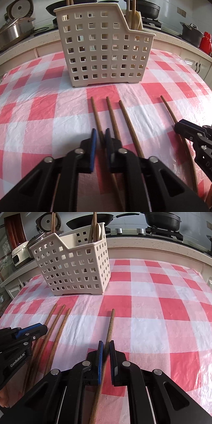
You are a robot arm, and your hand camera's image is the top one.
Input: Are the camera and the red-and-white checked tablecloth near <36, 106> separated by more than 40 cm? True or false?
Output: False.
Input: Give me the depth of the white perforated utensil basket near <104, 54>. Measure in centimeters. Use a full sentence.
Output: The white perforated utensil basket near <104, 54> lies at roughly 14.2 cm from the camera.
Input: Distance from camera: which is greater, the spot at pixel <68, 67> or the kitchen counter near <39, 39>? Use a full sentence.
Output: Between the spot at pixel <68, 67> and the kitchen counter near <39, 39>, the one lying at greater depth is the kitchen counter near <39, 39>.
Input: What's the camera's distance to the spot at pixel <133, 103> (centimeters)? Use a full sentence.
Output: Looking through the camera, the spot at pixel <133, 103> is about 16.5 cm away.
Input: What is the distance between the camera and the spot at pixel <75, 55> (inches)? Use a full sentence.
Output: Measured from the camera, the spot at pixel <75, 55> is 5.3 in away.
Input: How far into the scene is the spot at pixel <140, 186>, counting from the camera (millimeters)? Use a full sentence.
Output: Seen from the camera, the spot at pixel <140, 186> lies at a depth of 42 mm.
